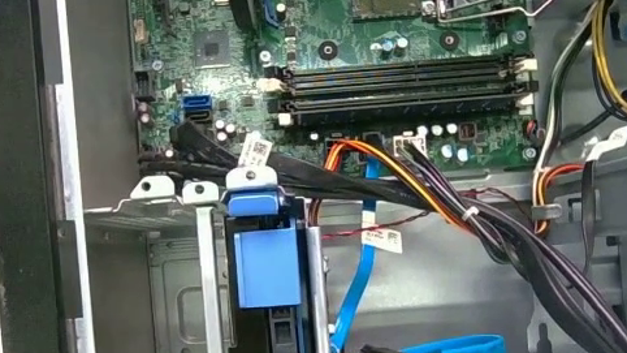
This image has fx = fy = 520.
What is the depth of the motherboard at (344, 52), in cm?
32.0
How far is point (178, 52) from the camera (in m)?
0.317
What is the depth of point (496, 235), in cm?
25.8
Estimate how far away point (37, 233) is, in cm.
16.1
